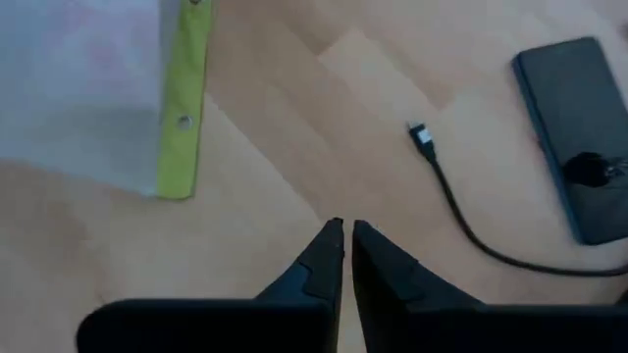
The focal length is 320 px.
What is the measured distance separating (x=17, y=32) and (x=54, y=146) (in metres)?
0.090

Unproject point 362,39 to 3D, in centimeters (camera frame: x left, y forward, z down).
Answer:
(-3.9, 25.8, -11.2)

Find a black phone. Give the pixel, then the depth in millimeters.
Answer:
(581, 132), 248 millimeters

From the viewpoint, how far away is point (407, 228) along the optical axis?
0.767 ft

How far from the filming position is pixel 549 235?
0.780 feet

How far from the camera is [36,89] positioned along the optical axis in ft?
0.783

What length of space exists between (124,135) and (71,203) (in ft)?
0.198

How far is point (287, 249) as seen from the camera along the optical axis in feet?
0.748

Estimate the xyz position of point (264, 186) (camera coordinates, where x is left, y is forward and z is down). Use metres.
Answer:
(0.037, 0.235, 0.006)

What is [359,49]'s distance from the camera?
257mm

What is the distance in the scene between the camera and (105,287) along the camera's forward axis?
0.219 m

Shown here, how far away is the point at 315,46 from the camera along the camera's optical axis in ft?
0.840

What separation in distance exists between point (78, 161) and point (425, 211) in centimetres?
25.8

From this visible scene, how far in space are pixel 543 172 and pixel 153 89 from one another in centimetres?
30.7

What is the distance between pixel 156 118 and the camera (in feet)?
0.792
